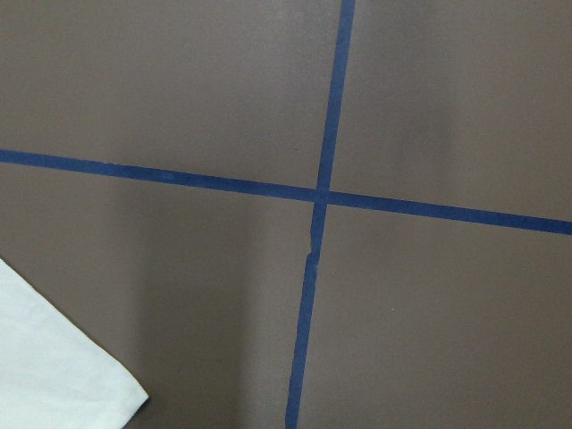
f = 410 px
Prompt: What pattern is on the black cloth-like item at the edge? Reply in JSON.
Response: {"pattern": "none", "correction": "The cloth-like item is plain white, not black."}

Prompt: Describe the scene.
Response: A flat, brownish-grey surface is marked by two dark blue lines that cross near the middle. The corner of a plain white, cloth-like item lies at the lower left. The rest of the surface is empty.

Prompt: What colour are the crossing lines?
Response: Dark blue

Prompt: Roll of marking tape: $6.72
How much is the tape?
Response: $6.72

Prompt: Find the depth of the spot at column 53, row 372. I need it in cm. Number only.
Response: 33.0

